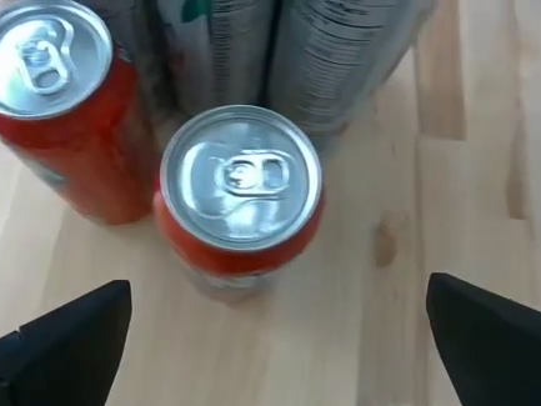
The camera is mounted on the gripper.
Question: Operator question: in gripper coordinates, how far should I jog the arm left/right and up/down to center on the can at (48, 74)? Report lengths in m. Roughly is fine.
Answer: 0.08 to the left, then 0.06 up

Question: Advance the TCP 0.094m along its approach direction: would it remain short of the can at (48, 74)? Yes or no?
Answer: No.

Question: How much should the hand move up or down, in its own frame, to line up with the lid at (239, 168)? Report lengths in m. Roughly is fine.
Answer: 0.03 up

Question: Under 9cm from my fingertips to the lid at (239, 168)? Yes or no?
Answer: Yes.

